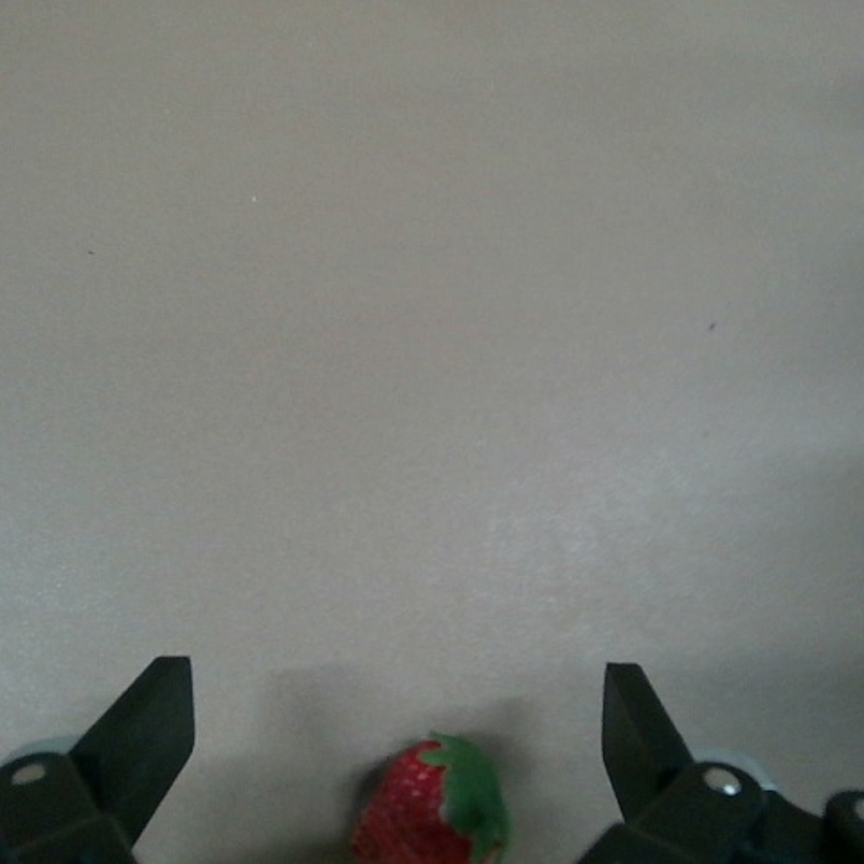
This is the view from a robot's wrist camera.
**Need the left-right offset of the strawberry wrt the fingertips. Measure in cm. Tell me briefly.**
The lateral move that lines the hand up with the strawberry is 0.8cm right.

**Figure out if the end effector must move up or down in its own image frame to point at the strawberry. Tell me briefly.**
In the gripper's camera frame, the direction toward the strawberry is down.

